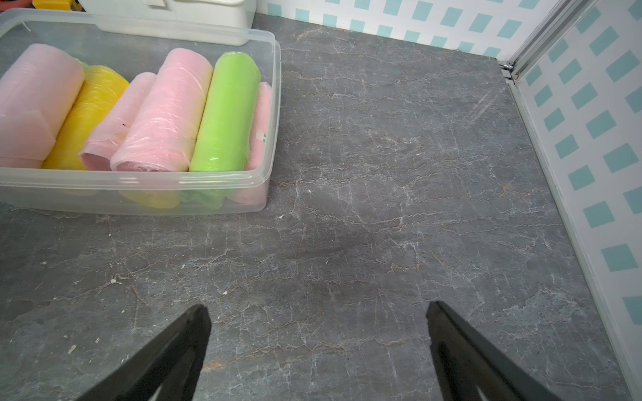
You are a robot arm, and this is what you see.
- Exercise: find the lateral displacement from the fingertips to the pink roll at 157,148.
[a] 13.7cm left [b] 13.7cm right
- a
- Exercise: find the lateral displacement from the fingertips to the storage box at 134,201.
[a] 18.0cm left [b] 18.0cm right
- a
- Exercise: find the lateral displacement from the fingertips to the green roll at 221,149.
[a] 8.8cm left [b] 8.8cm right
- a
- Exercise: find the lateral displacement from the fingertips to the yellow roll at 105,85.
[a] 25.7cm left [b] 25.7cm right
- a
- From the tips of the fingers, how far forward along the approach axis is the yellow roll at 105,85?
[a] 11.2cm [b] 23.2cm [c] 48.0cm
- b
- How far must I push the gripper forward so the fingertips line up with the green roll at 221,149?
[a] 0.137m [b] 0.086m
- a
